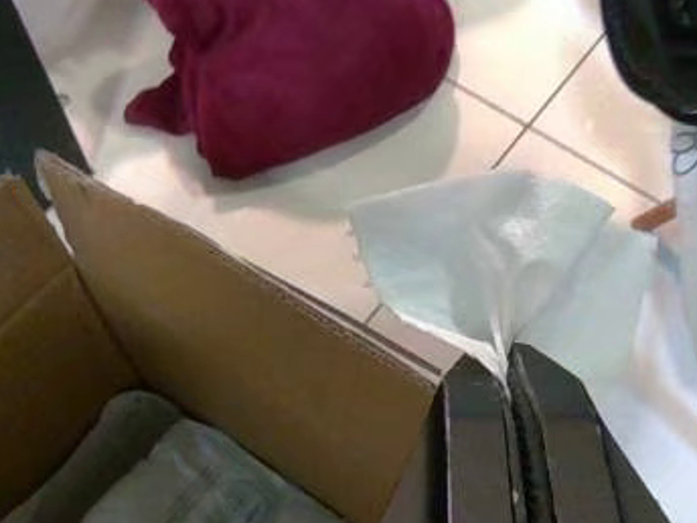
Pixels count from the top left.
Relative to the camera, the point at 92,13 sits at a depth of 38.6 inches.
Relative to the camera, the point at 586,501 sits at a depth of 2.9 inches.
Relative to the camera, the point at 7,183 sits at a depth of 16.9 inches.
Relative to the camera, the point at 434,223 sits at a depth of 5.0 inches.
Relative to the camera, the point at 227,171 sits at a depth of 36.7 inches.
